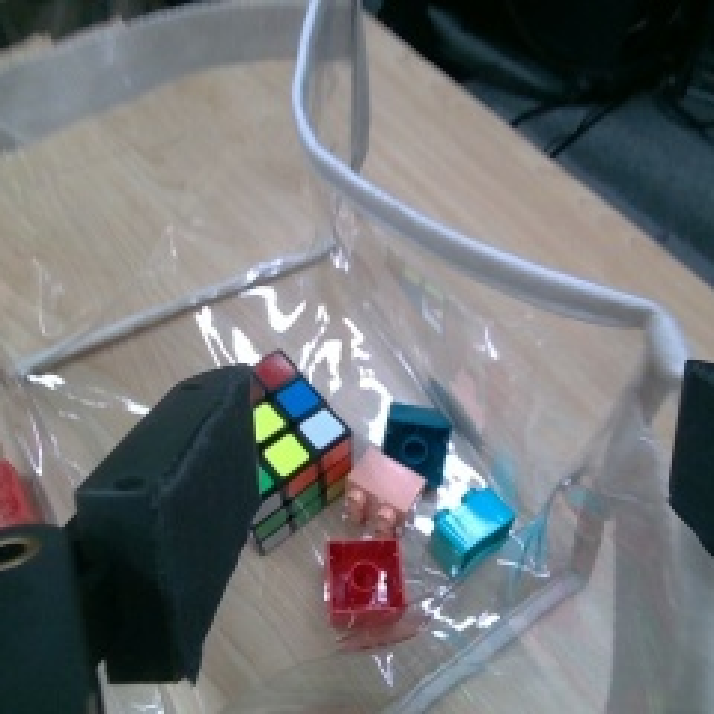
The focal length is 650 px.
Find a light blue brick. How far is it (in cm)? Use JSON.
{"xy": [471, 528], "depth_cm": 28.3}
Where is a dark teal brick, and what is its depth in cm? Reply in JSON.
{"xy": [420, 438], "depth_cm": 31.1}
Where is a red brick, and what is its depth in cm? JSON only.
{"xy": [367, 581], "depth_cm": 28.2}
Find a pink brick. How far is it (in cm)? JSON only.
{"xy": [385, 486], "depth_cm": 29.0}
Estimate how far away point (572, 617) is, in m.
0.30
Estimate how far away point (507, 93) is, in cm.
171.0
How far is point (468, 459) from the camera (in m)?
0.34
